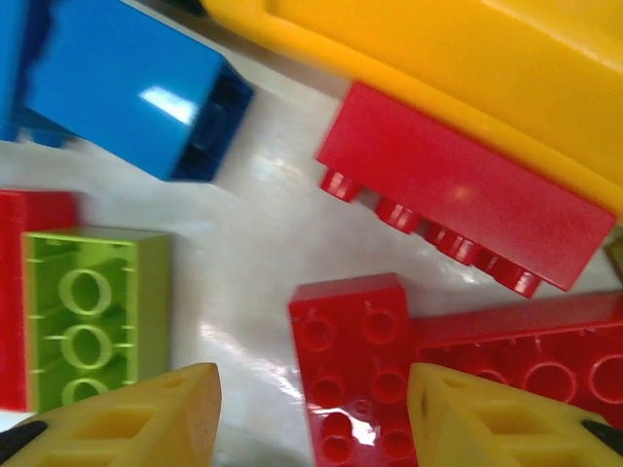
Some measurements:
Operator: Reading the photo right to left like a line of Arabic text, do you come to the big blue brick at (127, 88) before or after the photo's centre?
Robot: after
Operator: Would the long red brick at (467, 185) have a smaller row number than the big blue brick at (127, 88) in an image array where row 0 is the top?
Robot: no
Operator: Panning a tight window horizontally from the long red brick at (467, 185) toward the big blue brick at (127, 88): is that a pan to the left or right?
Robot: left
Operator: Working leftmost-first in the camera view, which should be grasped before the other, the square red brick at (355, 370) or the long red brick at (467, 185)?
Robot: the square red brick
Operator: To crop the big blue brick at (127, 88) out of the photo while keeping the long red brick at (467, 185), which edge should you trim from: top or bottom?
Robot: top
